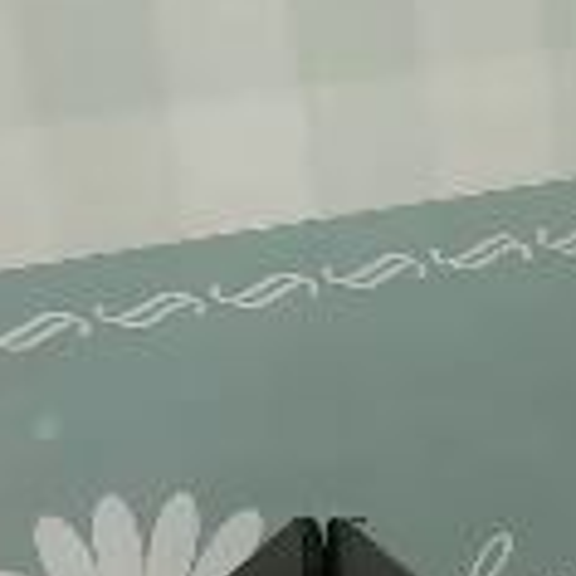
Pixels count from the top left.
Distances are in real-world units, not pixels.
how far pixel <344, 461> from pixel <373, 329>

~1.6 inches

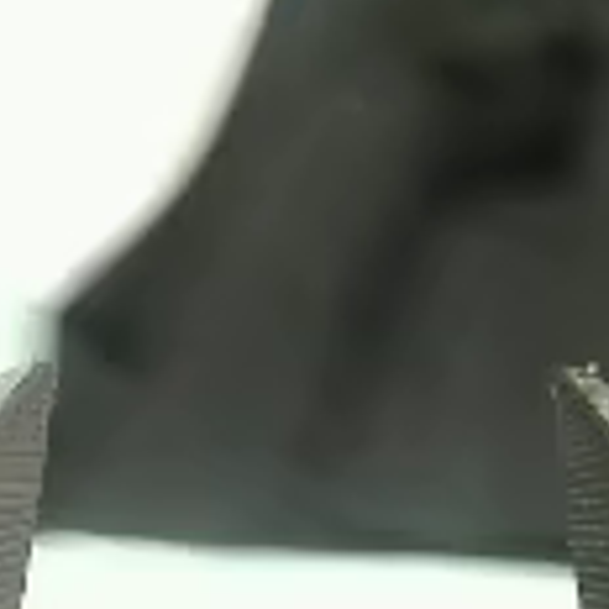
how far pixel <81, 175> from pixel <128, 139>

~0.6 inches

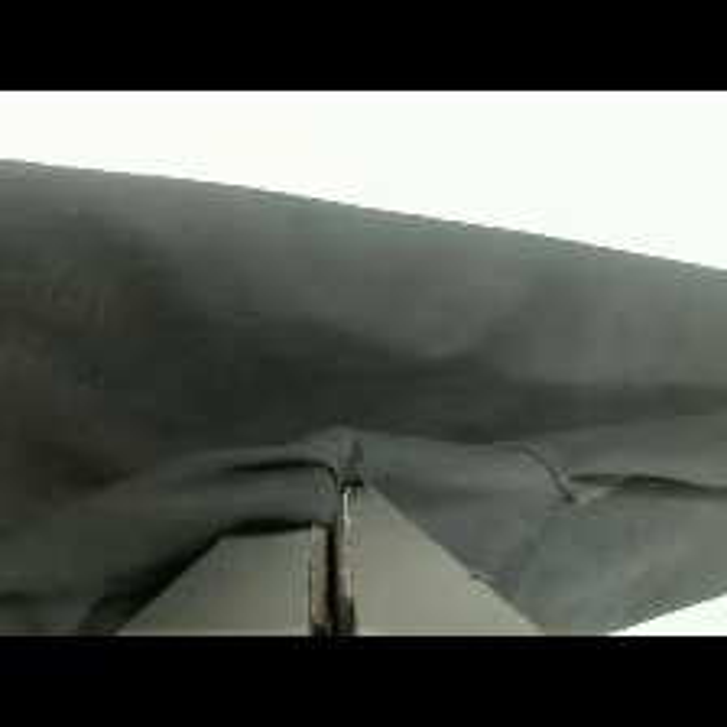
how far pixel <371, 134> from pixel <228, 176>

~1.9 inches

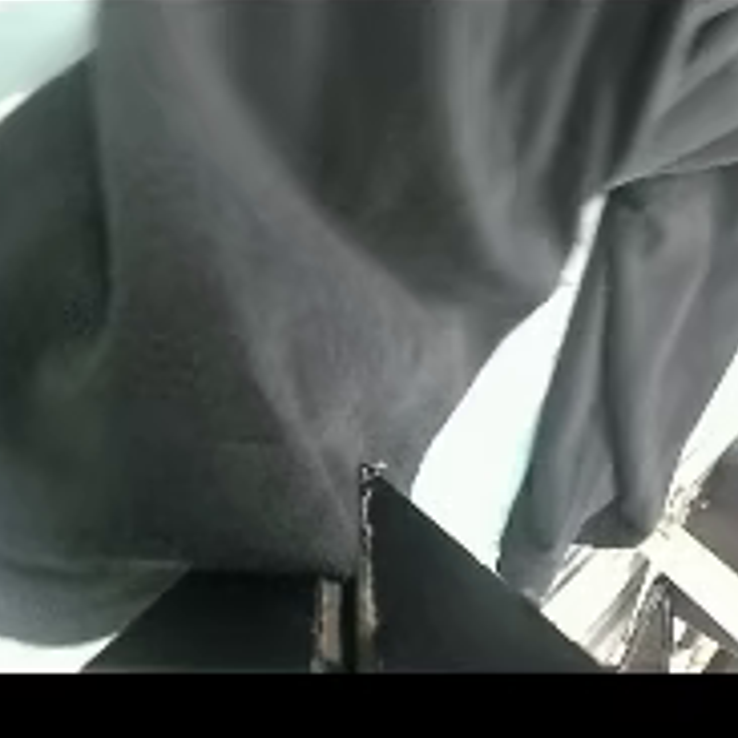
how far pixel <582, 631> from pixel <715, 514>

~4.5 inches

